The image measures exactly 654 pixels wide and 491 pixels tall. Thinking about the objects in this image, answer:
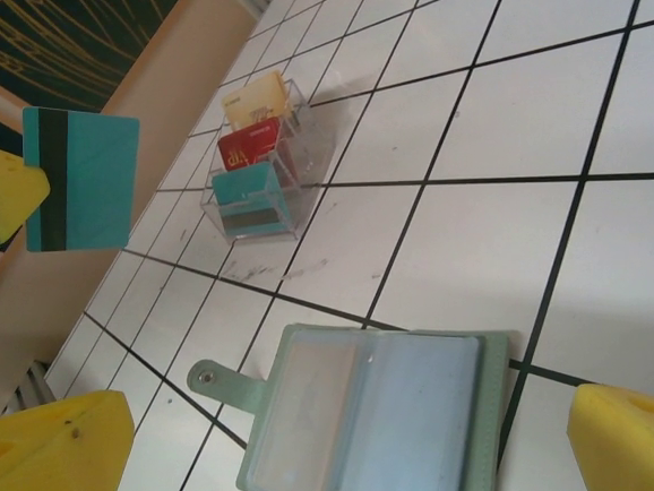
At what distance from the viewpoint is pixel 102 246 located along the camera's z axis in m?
0.26

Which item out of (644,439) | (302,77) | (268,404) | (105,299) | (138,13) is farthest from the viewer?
(138,13)

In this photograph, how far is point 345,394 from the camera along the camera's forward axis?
0.794ft

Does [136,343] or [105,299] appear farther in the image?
[105,299]

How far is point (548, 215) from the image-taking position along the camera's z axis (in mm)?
222

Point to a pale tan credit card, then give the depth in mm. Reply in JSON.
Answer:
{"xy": [308, 410], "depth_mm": 254}

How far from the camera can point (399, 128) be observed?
342 mm

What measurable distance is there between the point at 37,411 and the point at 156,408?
331mm

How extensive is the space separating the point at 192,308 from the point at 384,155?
8.99 inches

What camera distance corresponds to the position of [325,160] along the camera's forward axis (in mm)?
382

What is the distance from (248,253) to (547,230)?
10.17 inches

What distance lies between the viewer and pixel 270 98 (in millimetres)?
382

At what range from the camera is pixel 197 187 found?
569 millimetres

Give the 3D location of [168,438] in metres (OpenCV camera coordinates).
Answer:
(-0.124, 0.150, 0.348)

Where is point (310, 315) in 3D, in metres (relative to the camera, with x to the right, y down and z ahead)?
(-0.011, 0.048, 0.307)

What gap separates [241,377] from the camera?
29.7cm

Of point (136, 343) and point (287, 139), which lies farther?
point (136, 343)

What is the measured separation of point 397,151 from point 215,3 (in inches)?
25.27
